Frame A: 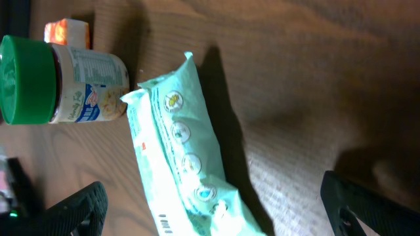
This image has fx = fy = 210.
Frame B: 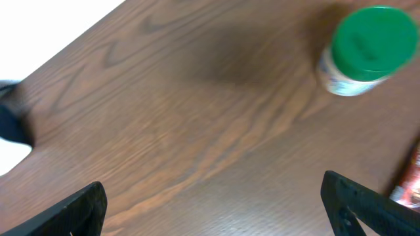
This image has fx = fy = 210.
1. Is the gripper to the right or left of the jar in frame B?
left
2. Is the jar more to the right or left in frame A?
left
